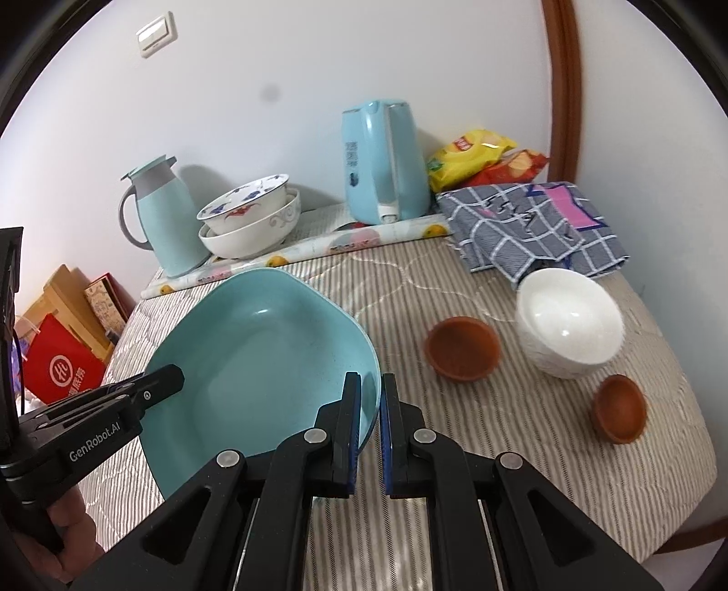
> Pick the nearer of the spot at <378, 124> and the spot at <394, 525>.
spot at <394, 525>
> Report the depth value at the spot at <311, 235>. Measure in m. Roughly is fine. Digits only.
0.48
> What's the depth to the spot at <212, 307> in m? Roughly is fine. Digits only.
0.17
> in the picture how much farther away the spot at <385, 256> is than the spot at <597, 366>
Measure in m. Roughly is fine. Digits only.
0.23
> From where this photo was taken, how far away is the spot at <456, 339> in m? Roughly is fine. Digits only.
0.27
